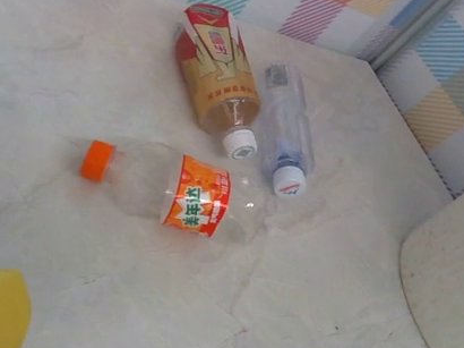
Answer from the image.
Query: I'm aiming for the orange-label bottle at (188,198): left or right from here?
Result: left
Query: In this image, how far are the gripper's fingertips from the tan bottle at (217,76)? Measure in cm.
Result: 35.8 centimetres
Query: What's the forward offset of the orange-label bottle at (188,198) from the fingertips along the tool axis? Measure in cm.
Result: 20.6 centimetres
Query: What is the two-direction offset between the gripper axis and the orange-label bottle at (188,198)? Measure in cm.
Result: left: 4.4 centimetres; down: 12.3 centimetres
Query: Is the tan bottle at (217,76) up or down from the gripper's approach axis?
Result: down
